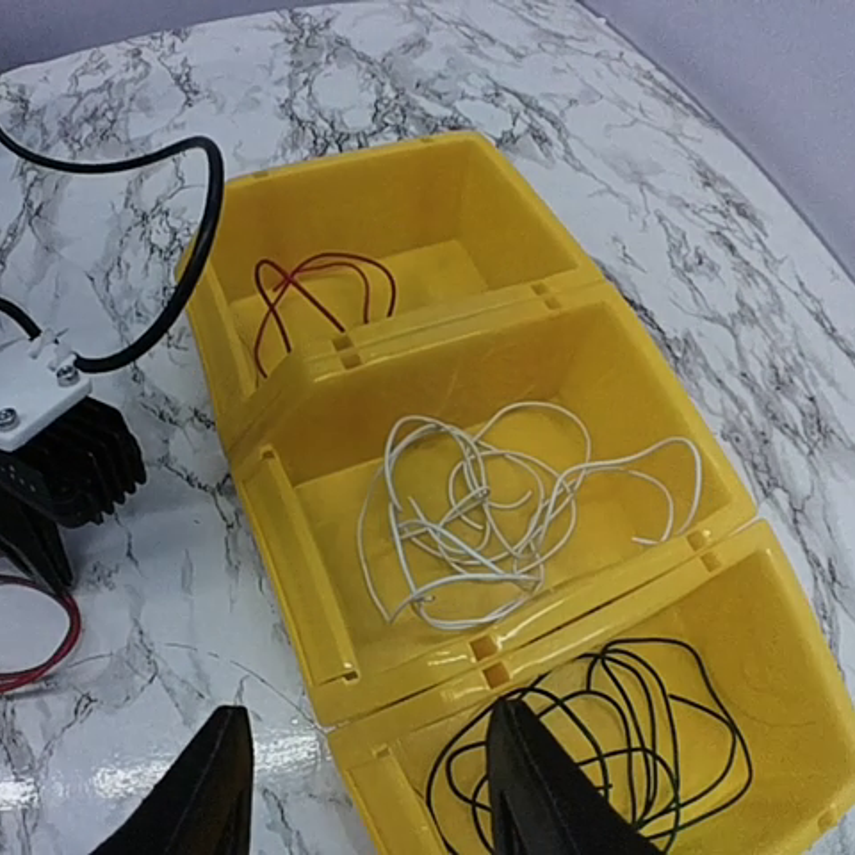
Q1. How far is the yellow bin near (572,348) from my fingertips? No need to be exact. Say it as you would aloud.
A1. twenty-two centimetres

